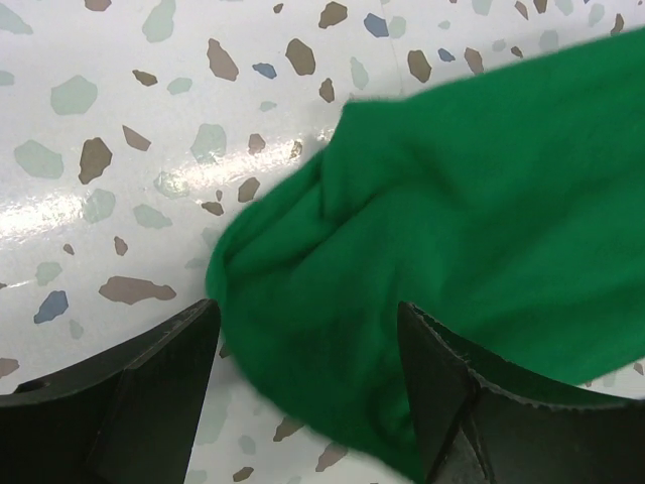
Operator: Please estimate how far the spot at (77, 175) lies from the spot at (351, 137). Give it in inches.
Robot: 4.8
Operator: What distance separates the spot at (351, 137) from the camera (inches)?
Robot: 7.3
Operator: How far is the spot at (77, 175) from me, looking through this camera (inches)?
Robot: 6.6
Operator: As seen in the photo, which lies farther from the camera: the spot at (233, 338) or the spot at (447, 408)?
Robot: spot at (233, 338)
Operator: what depth is the spot at (47, 94) at
Give it in inches.
Robot: 6.4
Operator: What distance separates the spot at (414, 102) from the camera (inches)?
Robot: 7.3
